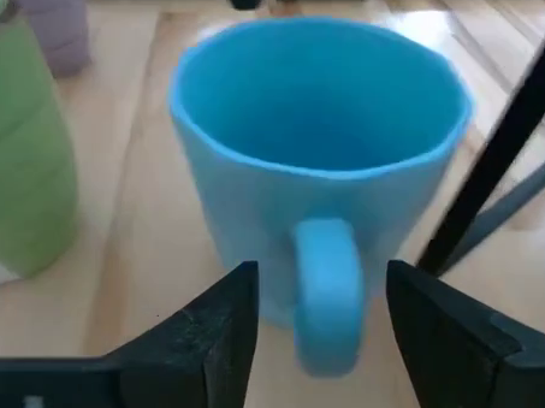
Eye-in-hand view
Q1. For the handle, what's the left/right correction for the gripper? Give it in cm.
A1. It's 0.2 centimeters to the left.

